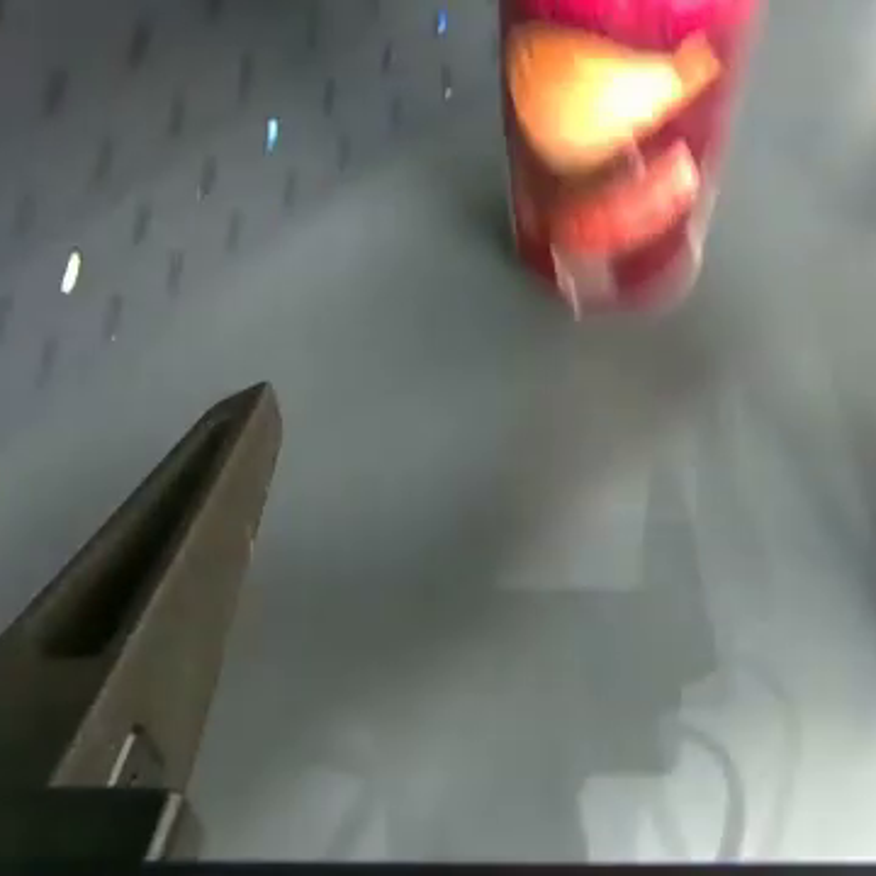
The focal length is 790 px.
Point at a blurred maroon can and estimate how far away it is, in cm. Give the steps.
Pixel: (607, 147)
Edges: (509, 155), (716, 155)
Apparent span = 716 − 509 = 207 px
Physical span ≈ 5.8 cm
Distance from the camera = focal length × physical span ÷ apparent span = 790 × 5.8 ÷ 207 = 22.1 cm
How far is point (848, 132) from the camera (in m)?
0.298
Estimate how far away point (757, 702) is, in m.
0.209
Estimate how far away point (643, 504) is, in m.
0.235
